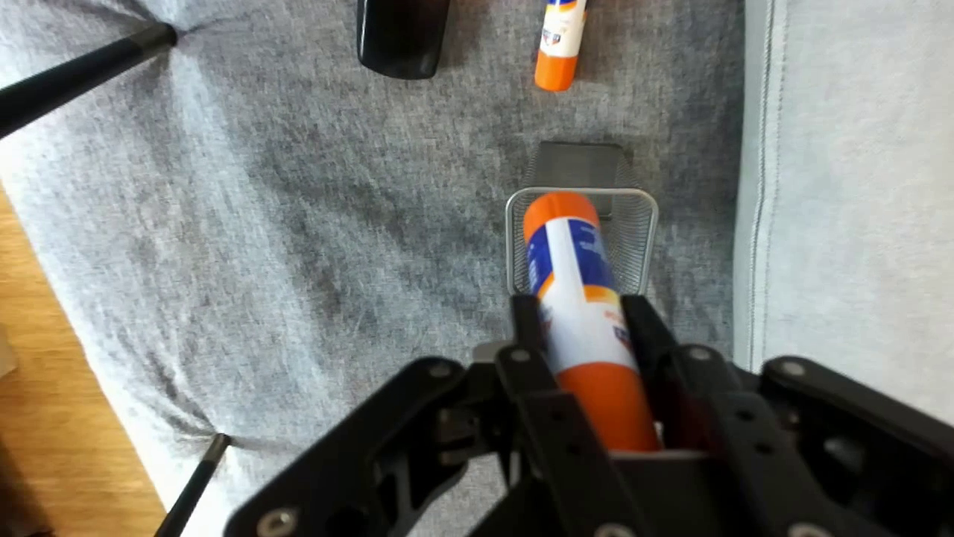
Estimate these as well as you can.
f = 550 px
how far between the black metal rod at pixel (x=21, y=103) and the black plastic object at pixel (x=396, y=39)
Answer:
It's about 234 mm.
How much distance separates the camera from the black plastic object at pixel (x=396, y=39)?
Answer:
Close to 390 mm.
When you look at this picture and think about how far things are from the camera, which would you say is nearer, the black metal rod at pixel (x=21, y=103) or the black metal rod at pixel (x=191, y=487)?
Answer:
I'd say the black metal rod at pixel (x=21, y=103).
